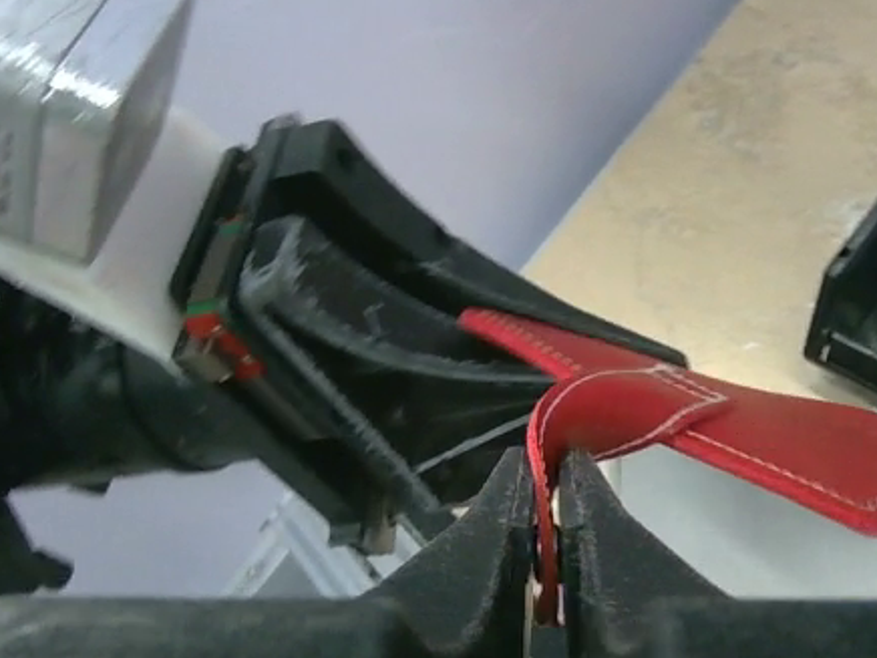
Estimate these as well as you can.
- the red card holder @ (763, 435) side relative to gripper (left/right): Right
